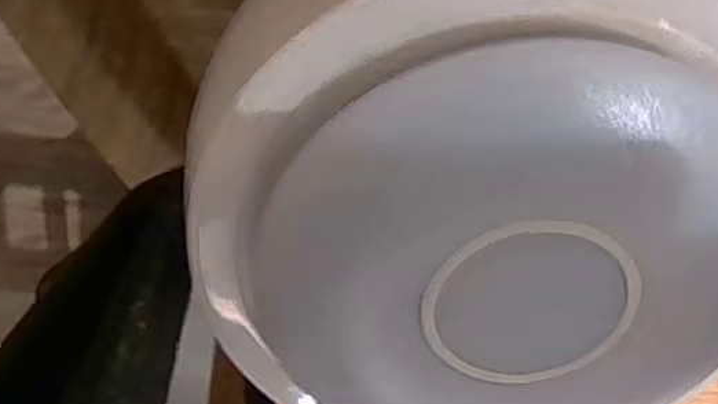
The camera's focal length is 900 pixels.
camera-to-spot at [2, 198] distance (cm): 97.4
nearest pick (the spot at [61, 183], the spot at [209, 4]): spot at [209, 4]
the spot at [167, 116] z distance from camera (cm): 16.2
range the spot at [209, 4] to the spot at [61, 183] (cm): 85.4
